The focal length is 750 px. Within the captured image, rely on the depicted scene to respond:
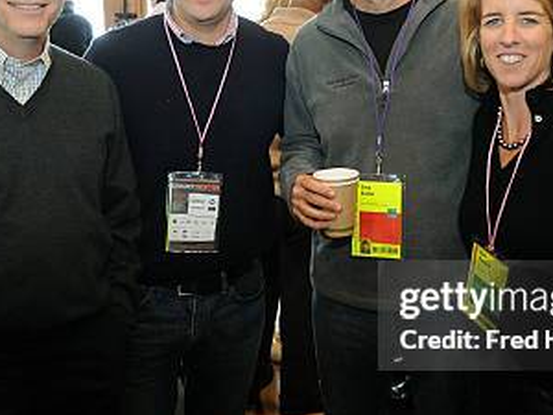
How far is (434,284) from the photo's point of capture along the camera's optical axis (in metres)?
1.64

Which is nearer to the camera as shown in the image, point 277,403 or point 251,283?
point 251,283

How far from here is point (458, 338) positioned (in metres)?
1.64

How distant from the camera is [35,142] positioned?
1394mm

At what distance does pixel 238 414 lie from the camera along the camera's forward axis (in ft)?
6.27

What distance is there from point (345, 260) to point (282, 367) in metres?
1.42

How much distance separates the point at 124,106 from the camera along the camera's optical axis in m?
1.67

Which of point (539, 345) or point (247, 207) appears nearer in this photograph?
point (539, 345)

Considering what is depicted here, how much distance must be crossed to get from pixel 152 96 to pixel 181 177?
0.66 feet

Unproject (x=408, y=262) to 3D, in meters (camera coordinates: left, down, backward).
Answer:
(-0.29, 0.12, -1.63)

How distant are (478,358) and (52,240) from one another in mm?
888

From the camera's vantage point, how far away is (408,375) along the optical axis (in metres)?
1.70

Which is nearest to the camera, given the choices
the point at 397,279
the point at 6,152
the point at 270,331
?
the point at 6,152

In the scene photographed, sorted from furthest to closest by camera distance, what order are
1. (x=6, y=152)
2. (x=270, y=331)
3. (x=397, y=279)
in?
(x=270, y=331), (x=397, y=279), (x=6, y=152)

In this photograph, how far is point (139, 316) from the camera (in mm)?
1708

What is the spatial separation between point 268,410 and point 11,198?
201 cm

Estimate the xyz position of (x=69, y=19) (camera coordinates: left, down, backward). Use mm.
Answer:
(1377, -1248, -4908)

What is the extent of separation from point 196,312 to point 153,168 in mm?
346

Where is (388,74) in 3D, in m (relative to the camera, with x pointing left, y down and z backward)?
(-0.24, -0.29, -1.62)

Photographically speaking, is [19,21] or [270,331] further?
[270,331]

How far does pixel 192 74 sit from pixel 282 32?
3.86ft

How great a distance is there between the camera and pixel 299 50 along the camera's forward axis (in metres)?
1.74

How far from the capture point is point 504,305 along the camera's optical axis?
1472mm
